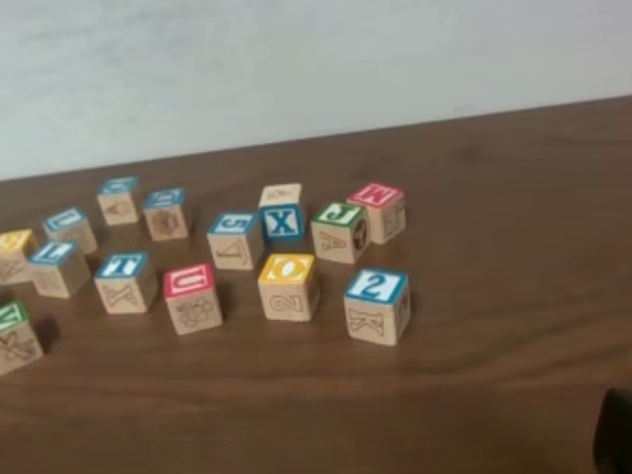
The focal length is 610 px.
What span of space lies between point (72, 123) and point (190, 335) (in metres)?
0.340

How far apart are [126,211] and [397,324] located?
275 millimetres

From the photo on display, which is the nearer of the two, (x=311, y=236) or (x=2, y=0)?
(x=311, y=236)

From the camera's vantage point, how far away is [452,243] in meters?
0.431

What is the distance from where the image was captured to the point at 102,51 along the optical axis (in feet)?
1.885

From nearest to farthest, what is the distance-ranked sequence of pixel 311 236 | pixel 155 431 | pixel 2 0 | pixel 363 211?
pixel 155 431, pixel 363 211, pixel 311 236, pixel 2 0

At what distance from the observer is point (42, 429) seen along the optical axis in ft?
1.078

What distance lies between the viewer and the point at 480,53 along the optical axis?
22.77 inches

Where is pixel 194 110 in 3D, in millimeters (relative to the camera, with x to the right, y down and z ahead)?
(-122, -127, 606)

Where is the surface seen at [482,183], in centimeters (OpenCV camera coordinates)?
(13.0, -4.2, 49.4)

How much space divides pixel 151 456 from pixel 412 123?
42.1cm

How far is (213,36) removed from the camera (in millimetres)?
568

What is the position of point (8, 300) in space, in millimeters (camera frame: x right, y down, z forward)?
(-233, 48, 443)

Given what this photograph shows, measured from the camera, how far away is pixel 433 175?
51.7 cm

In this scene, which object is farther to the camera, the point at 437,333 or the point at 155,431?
the point at 437,333

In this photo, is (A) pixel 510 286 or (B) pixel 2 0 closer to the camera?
(A) pixel 510 286

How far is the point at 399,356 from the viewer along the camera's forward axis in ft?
1.129

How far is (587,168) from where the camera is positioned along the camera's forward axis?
49.1 centimetres

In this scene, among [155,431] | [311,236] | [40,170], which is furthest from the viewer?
[40,170]

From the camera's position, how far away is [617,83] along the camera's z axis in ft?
1.948

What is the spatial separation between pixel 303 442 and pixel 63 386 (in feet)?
0.512

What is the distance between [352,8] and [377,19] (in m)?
0.025

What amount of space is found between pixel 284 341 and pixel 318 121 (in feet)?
0.998
